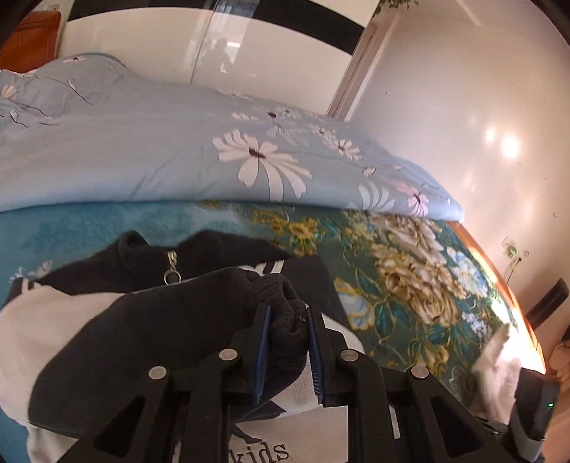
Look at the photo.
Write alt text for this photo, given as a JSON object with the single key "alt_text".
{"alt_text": "A robot gripper reaching over black and white clothing on a bed with floral bedding"}
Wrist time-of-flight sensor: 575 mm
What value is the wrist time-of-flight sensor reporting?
The wrist time-of-flight sensor reports 575 mm.
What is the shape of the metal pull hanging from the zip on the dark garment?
A rounded ring
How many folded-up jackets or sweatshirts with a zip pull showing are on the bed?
There is one.
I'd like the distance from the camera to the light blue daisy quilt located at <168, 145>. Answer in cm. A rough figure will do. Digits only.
37
